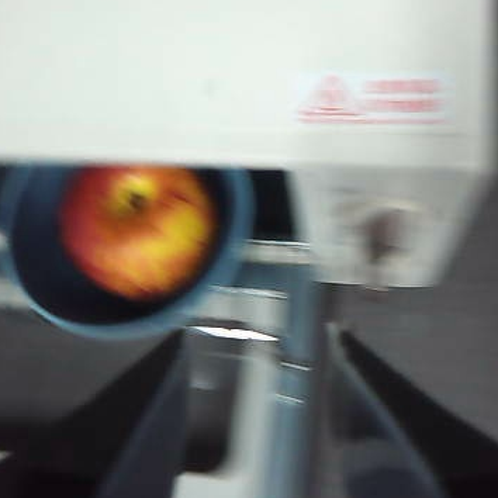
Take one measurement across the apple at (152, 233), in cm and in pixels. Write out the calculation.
Actual size ≈ 7.2 cm
Endpoints: (61, 233), (214, 233)
Size in pixels = 214 - 61 = 153 px
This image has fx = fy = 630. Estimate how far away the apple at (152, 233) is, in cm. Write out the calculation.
Distance from the camera = focal length × actual size / size in pixels = 630 × 7.2 / 153 = 29.6 cm
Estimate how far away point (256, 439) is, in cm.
35.4
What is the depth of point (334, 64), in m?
0.233
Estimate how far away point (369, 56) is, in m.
0.232
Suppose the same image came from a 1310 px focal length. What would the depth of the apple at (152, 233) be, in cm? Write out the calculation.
Distance from the camera = focal length × actual size / size in pixels = 1310 × 7.2 / 153 = 61.6 cm
